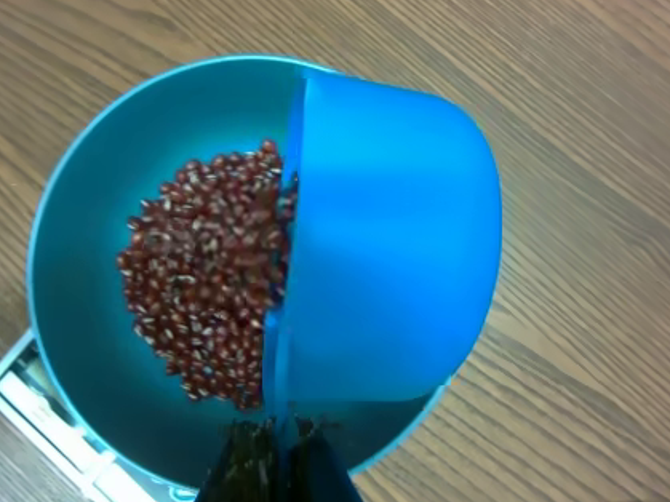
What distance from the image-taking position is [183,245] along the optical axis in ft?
0.781

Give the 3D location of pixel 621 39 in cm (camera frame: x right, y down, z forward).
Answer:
(17.5, -13.0, 33.4)

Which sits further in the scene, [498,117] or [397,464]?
[498,117]

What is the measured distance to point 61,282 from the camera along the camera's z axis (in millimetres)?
200

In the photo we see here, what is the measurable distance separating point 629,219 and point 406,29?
0.571 feet

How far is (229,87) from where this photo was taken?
214 millimetres

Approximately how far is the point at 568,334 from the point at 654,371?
2.15 inches

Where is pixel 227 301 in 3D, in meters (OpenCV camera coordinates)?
(-0.050, 0.023, 0.237)

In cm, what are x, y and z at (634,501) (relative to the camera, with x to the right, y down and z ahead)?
(16.8, 14.2, 30.3)

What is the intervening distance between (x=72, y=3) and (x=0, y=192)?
120mm

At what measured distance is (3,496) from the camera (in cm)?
26.5

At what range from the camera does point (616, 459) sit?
304 millimetres

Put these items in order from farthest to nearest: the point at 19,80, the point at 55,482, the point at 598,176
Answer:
the point at 598,176
the point at 19,80
the point at 55,482

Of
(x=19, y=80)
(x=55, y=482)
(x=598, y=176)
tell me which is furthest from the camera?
(x=598, y=176)

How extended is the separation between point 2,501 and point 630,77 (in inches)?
17.32

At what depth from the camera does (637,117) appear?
329 mm

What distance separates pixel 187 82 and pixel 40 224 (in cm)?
7.9

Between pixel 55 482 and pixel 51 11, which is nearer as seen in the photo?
pixel 55 482

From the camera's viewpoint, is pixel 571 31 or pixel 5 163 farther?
pixel 571 31

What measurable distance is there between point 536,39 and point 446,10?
0.057 meters

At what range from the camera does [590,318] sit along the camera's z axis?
0.311 metres

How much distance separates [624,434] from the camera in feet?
1.005

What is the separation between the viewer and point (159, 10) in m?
0.304
